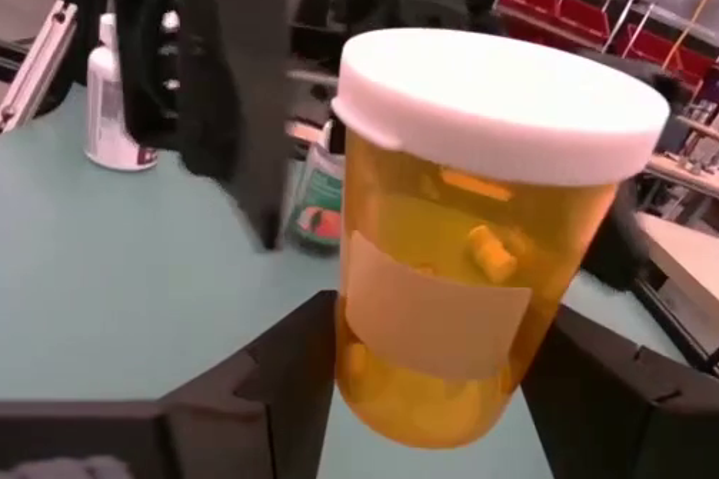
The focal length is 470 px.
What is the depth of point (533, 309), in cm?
7.4
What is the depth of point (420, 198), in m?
0.065
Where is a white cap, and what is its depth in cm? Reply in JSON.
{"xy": [506, 109], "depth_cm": 5.8}
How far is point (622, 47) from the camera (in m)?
4.147
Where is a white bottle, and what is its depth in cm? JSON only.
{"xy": [115, 152], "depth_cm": 42.2}
